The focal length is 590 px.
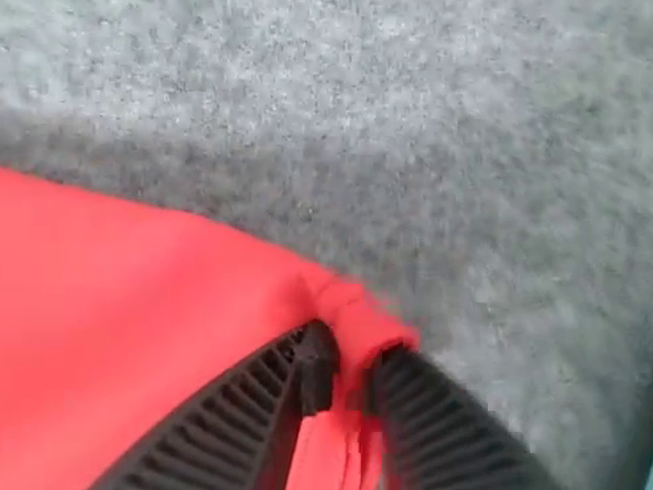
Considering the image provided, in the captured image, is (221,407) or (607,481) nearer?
(221,407)

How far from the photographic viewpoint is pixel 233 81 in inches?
7.06

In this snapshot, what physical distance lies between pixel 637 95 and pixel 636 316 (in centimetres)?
6.8

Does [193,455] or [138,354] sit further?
[138,354]

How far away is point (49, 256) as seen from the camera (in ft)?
0.530

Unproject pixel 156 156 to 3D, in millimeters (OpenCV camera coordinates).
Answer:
(-50, -26, 182)

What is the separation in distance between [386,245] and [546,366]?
0.207 feet

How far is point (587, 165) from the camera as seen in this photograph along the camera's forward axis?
177mm

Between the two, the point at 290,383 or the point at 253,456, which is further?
the point at 290,383

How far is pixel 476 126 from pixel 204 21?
0.086 meters

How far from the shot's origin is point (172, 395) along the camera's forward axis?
0.525 feet

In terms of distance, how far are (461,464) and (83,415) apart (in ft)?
0.369

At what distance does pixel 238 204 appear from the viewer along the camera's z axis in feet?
0.598

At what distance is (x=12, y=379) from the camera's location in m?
0.164

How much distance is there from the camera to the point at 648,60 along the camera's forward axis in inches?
6.86

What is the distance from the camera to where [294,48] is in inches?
7.01

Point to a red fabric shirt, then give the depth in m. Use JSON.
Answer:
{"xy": [95, 322], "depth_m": 0.162}

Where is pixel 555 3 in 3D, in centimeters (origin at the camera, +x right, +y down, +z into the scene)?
(6.9, -7.3, 17.4)
